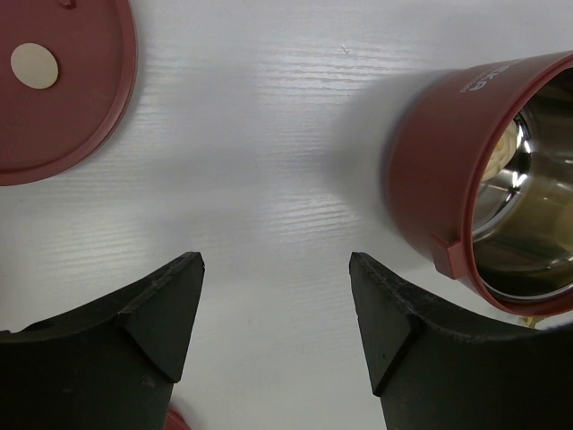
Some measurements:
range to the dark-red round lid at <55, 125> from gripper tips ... 0.139 metres
